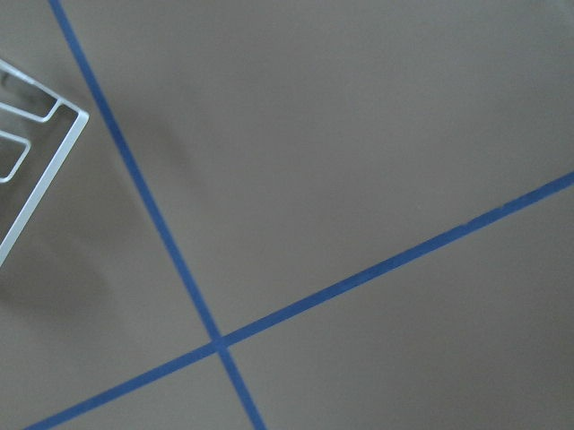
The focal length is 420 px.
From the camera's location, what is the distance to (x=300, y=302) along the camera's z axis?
357mm

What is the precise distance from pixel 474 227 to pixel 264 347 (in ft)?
0.669

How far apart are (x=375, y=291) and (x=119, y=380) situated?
0.781 ft

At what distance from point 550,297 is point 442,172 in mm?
133

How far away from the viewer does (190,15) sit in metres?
0.377

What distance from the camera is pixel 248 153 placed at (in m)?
0.367

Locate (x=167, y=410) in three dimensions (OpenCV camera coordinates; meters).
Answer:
(-0.105, 0.169, 0.365)

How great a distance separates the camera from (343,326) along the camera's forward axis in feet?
1.159

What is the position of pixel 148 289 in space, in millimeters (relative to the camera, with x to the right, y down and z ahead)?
(-123, 64, 370)

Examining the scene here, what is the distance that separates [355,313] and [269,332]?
2.97 inches

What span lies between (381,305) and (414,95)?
181mm

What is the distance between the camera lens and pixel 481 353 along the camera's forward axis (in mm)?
342

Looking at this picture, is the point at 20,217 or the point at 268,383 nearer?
the point at 268,383

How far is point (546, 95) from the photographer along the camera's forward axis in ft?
1.132

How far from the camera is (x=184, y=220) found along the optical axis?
37.0cm

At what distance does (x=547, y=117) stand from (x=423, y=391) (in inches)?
9.82

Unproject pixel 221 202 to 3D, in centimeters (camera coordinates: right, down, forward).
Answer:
(-5.8, -1.4, 36.7)

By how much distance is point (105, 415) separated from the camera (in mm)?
370

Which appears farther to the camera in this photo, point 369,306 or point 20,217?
point 20,217

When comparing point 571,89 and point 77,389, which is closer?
point 571,89

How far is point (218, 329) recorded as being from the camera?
36.3 centimetres
